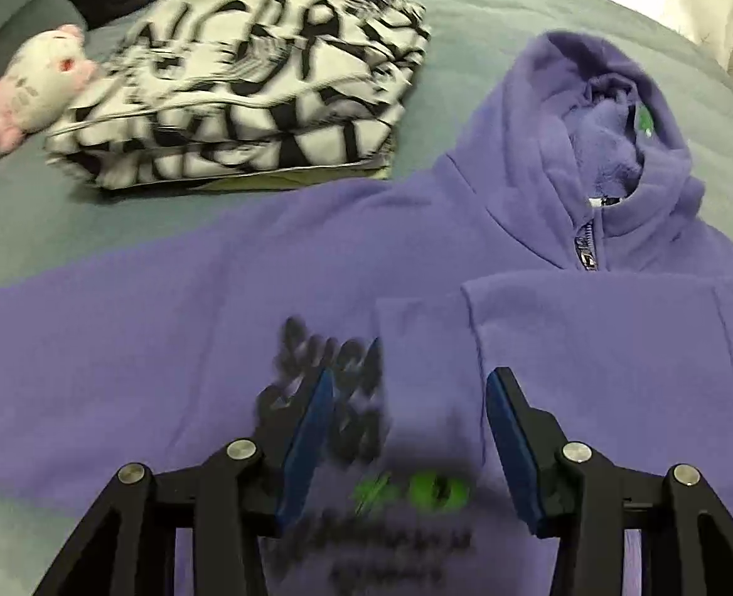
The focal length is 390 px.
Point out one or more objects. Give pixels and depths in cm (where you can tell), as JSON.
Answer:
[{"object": "printed chest", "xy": [427, 540], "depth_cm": 13.6}, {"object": "pink-and-white plush toy", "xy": [29, 86]}, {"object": "purple zip hoodie", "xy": [93, 344], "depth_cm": 18.7}, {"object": "folded black-and-white patterned garment", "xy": [243, 75], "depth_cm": 24.2}]

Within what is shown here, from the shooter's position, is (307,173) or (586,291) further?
(307,173)

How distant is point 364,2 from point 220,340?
342 mm

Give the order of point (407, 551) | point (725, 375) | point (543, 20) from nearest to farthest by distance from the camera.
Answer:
point (407, 551) → point (725, 375) → point (543, 20)

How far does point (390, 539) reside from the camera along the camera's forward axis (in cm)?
13.7

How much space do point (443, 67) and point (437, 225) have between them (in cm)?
24.1

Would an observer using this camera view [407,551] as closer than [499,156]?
Yes

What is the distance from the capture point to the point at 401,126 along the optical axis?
11.48 inches

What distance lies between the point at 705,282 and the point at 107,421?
375mm

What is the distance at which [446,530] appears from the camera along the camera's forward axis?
5.42 inches

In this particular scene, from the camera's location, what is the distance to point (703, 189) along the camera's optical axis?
8.21 inches

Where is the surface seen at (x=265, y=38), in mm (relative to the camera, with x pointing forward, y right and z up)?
(263, -90, 213)

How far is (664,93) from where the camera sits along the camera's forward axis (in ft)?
1.21

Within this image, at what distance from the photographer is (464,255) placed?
0.21 metres

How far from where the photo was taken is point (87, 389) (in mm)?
168

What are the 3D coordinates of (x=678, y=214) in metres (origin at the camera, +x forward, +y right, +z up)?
(0.217, 0.234, 0.061)

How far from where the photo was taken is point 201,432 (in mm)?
161

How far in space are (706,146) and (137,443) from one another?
609 mm
